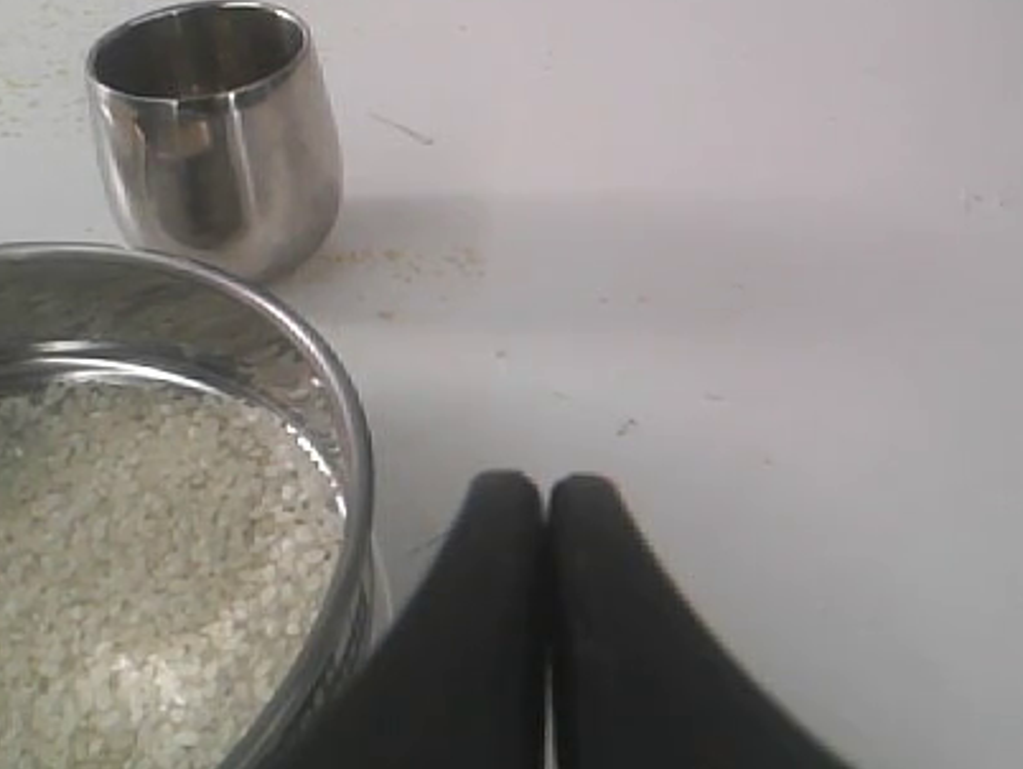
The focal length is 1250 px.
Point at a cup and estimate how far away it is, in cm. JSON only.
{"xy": [217, 136], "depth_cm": 36.1}
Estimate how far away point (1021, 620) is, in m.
0.29
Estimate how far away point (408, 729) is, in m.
0.07
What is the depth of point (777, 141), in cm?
46.3
